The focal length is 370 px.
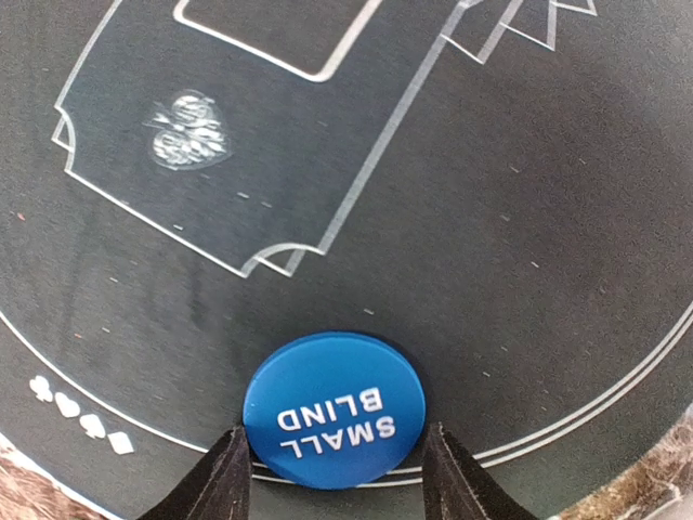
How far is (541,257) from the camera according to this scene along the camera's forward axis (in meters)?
0.092

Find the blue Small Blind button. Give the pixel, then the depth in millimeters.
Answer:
(332, 410), 87 millimeters

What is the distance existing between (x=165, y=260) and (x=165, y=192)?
0.055 ft

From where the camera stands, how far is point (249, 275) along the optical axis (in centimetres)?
8.8

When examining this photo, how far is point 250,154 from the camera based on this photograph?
3.29 inches

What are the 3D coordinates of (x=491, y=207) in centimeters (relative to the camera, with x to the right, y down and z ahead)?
(3.9, -1.4, 8.9)

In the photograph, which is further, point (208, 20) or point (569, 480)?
point (569, 480)

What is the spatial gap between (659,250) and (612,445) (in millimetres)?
77

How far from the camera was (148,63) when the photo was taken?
7.8cm

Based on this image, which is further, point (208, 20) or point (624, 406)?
point (624, 406)

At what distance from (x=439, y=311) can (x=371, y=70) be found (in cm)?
6.2

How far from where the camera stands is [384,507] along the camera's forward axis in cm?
10.0

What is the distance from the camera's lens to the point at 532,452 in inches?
3.99

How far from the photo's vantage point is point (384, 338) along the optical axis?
9.2 centimetres

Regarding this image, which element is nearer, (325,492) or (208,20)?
(208,20)

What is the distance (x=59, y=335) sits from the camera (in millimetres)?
87

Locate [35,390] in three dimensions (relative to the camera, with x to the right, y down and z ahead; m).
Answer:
(-0.099, 0.042, 0.089)
